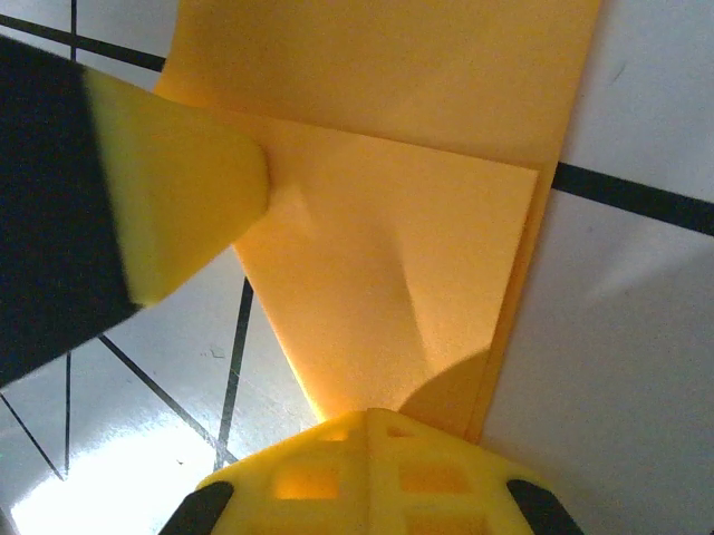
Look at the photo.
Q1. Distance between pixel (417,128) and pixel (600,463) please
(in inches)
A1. Approx. 2.5 inches.

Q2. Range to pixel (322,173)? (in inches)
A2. Approx. 3.6 inches.

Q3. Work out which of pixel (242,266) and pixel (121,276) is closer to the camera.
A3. Pixel (121,276).

